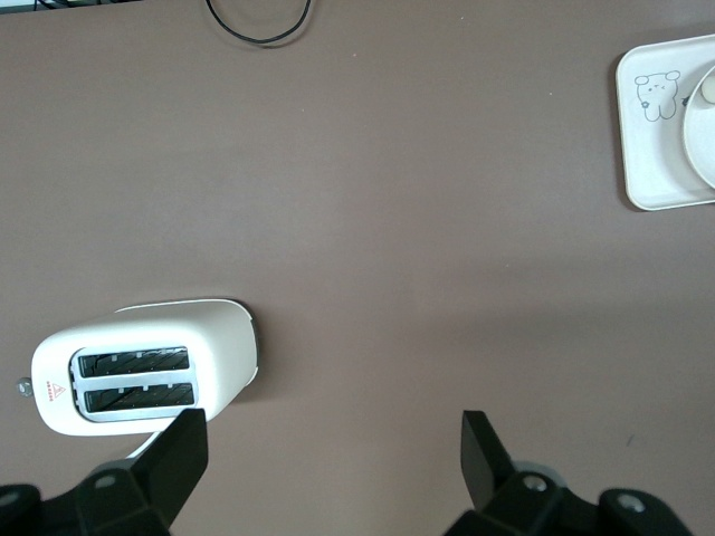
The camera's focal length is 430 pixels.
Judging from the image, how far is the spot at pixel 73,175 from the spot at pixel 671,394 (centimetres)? Around 93.3cm, point to point.
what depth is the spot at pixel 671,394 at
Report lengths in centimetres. 62.4cm or so.
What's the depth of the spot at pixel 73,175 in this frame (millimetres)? Its depth is about 632mm.
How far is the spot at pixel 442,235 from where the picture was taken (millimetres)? Close to 619mm.
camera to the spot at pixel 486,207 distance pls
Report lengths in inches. Roughly 24.2in from the viewpoint.
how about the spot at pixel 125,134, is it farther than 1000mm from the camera no
